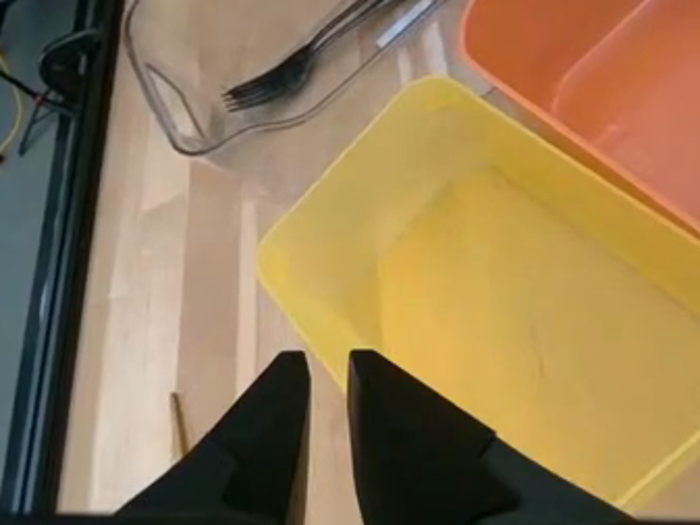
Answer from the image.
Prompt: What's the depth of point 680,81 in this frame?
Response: 0.325m

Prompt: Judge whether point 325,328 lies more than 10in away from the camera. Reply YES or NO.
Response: YES

